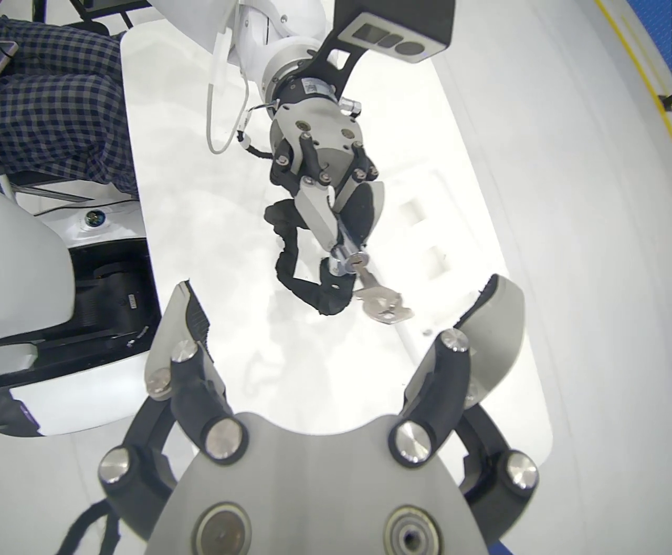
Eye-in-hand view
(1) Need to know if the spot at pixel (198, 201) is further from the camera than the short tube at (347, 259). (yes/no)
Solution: yes
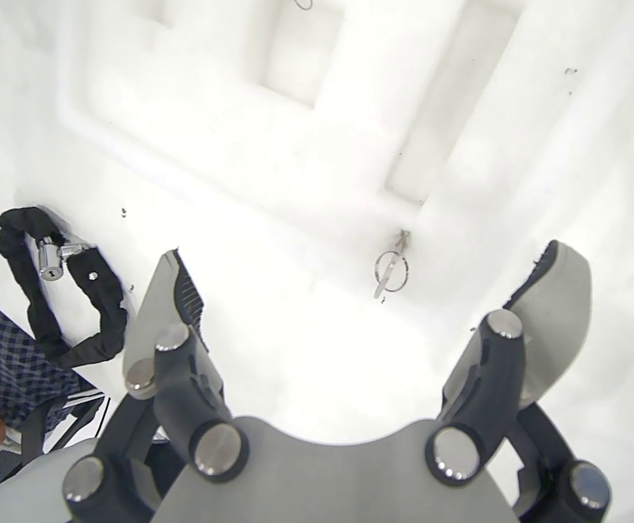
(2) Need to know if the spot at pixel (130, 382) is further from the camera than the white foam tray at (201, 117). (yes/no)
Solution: no
